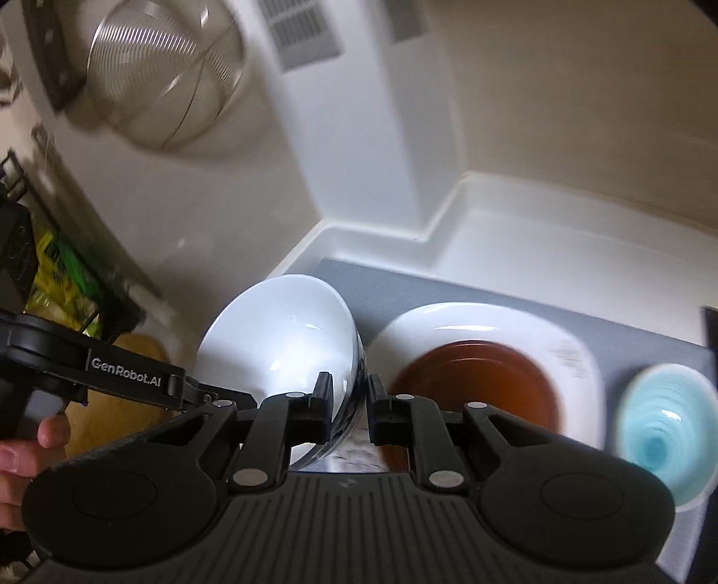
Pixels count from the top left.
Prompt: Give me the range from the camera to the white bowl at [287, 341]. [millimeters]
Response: ~192 mm

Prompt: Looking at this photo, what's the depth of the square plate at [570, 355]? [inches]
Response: ~9.5 in

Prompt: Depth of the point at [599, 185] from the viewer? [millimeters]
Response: ~318 mm

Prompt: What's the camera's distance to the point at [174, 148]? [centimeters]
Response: ~25.8 cm

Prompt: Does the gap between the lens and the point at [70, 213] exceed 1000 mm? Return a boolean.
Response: false

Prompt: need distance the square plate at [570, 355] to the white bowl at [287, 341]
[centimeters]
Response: ~23.2 cm

